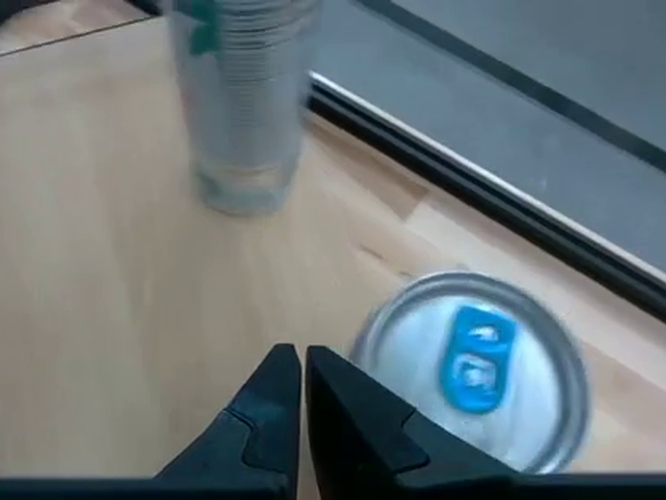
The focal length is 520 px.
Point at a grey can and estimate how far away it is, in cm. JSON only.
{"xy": [468, 350], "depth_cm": 11.8}
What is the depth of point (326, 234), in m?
0.279
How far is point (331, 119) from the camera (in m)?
0.488
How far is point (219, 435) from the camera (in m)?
0.067
